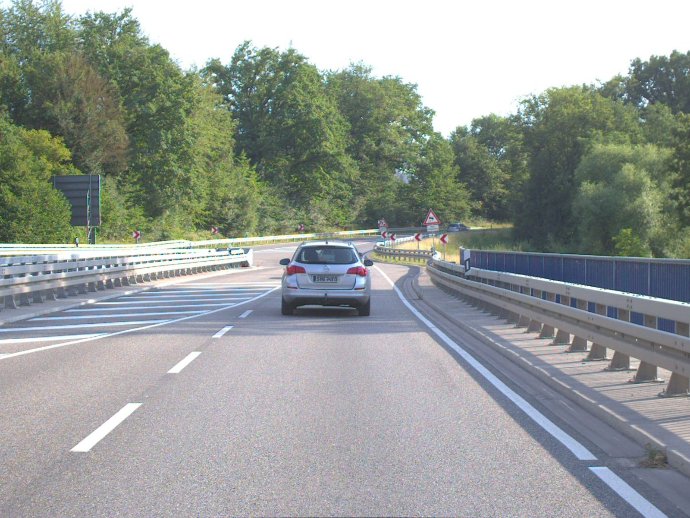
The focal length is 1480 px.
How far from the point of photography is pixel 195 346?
2059 cm

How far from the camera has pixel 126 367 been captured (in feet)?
56.7

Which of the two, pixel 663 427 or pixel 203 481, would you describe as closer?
pixel 203 481

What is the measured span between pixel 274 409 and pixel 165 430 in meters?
1.85

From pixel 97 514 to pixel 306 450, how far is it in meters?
2.77

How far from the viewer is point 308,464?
999cm

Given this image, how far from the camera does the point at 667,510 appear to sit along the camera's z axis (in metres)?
8.43

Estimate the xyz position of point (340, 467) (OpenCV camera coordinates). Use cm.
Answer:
(-3, 138, 982)

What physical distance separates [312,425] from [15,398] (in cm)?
327

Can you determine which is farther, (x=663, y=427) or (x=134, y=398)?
(x=134, y=398)

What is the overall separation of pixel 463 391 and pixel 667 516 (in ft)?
22.6

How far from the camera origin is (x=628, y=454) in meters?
10.5

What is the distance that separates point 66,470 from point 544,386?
7.01 m

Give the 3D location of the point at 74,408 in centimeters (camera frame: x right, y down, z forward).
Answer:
(-241, 132, 1316)

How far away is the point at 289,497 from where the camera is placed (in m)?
8.72

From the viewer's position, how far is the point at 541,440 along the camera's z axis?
11.3m

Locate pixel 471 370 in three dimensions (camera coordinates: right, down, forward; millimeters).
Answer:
(1505, 1314, 17574)

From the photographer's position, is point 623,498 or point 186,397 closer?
point 623,498

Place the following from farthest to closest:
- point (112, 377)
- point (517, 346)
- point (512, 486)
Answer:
1. point (517, 346)
2. point (112, 377)
3. point (512, 486)

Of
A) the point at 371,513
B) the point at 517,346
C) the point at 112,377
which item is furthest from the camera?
the point at 517,346

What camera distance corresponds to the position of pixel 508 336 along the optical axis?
73.6 feet

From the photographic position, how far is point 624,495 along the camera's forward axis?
880cm

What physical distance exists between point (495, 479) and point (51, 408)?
5035 millimetres
